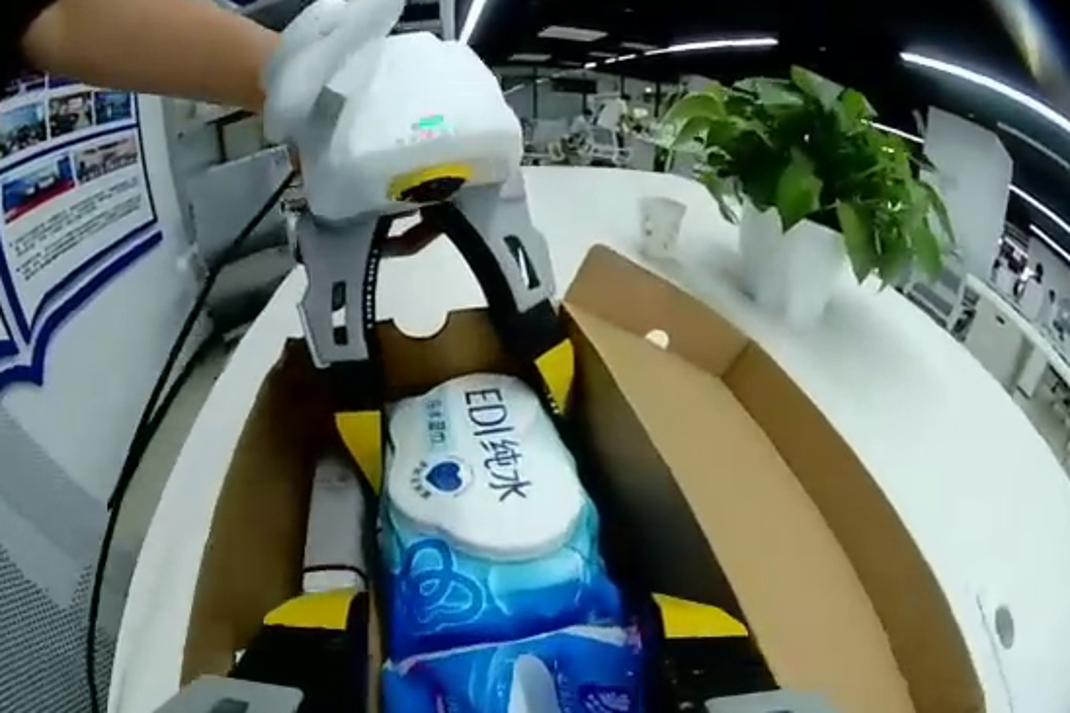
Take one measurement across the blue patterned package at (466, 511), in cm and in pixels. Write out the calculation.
Physical size: about 8.0 cm
Edges: (381, 526), (584, 491)
Apparent size = sqrt((584 - 381)^2 + (526 - 491)^2) = 206 px
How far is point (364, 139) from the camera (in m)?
0.089
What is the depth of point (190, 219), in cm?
149.3
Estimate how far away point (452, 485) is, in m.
0.154
